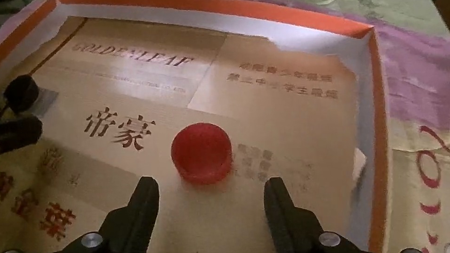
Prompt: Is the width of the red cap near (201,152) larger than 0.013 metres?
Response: yes

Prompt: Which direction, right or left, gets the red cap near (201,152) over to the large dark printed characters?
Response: left

